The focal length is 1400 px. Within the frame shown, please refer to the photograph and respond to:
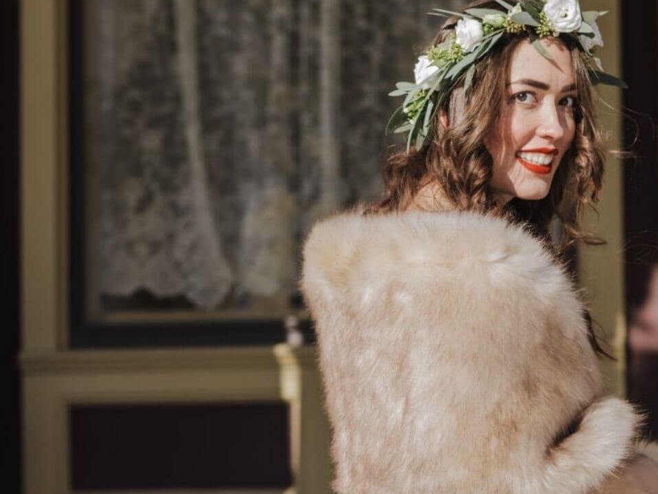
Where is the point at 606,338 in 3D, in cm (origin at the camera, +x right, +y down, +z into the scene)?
(58, 19, 296)

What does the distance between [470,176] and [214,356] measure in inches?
153

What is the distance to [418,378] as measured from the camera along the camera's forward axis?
220 centimetres

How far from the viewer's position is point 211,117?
6.57m

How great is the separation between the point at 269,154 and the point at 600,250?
5.17 ft

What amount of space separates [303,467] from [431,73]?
149 inches

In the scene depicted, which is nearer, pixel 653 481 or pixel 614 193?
pixel 653 481

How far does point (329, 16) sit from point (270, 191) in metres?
0.87

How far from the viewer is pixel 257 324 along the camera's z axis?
638 cm

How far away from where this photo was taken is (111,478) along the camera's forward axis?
6279mm

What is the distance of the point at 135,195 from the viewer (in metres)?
6.53

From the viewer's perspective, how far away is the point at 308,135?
21.5 feet

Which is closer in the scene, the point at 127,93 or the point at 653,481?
the point at 653,481

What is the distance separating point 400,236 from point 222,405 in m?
4.12

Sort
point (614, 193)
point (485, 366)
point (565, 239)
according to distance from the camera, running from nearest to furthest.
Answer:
point (485, 366) → point (565, 239) → point (614, 193)

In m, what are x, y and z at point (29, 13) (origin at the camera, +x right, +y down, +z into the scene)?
(-1.38, -1.07, 6.38)

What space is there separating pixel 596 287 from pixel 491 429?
410cm

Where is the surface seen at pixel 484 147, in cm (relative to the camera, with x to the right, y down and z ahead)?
(28, -18, 252)

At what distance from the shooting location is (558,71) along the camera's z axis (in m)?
2.56

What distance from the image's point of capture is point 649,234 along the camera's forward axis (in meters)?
6.10

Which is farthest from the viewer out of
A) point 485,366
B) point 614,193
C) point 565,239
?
point 614,193

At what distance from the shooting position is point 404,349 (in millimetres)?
2222

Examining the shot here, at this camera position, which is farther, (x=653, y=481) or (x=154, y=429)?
(x=154, y=429)
